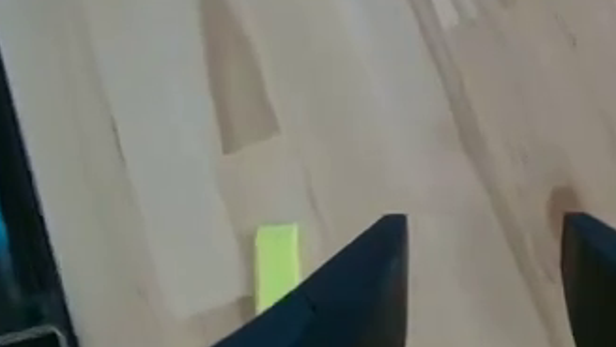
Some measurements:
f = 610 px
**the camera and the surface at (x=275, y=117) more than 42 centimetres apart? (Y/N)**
N

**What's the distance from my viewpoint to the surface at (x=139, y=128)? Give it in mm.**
Roughly 336 millimetres

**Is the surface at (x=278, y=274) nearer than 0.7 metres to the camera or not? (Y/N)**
Y

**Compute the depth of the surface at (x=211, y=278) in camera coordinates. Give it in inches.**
Roughly 12.5 inches

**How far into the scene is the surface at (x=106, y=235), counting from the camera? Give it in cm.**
Roughly 33.7 centimetres

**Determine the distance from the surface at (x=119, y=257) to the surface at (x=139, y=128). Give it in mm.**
Roughly 66 millimetres

